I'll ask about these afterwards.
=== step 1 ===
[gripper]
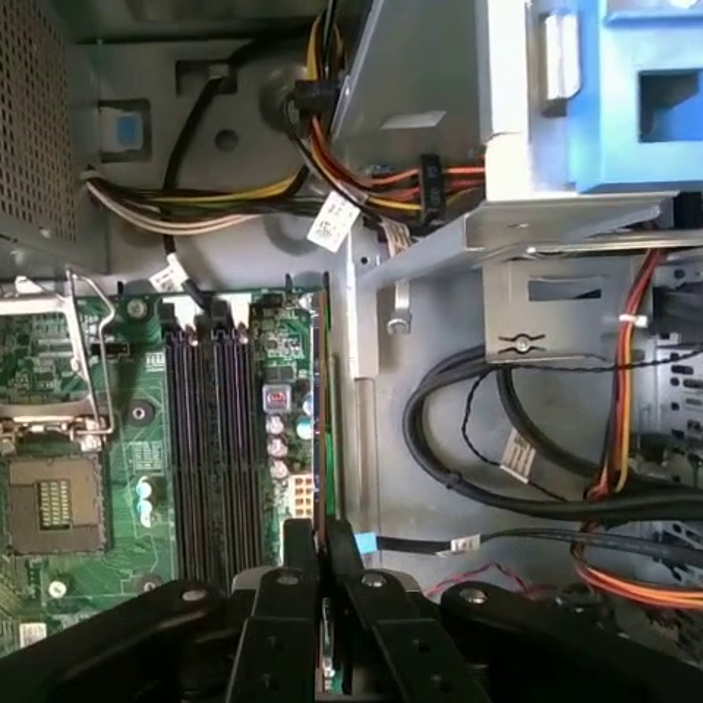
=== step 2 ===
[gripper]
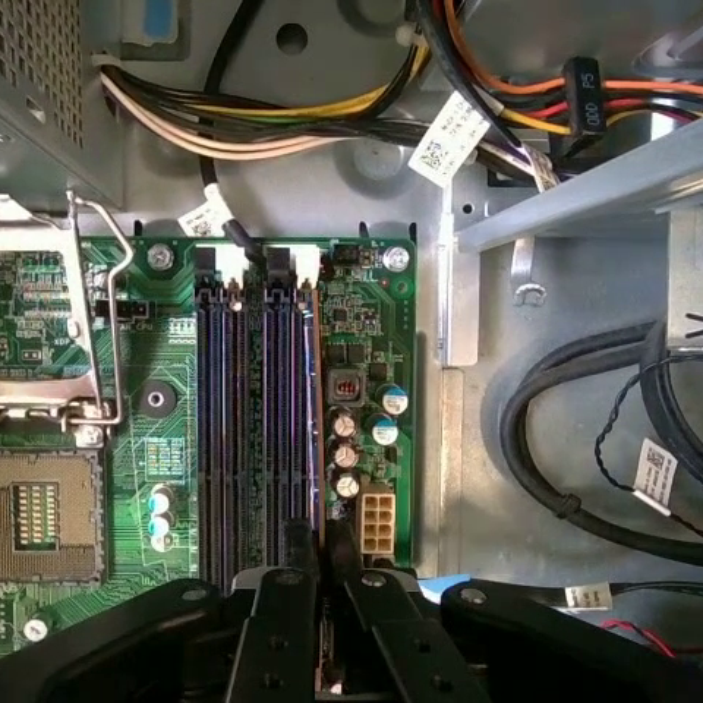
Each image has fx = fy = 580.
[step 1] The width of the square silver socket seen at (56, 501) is 4.0 cm.
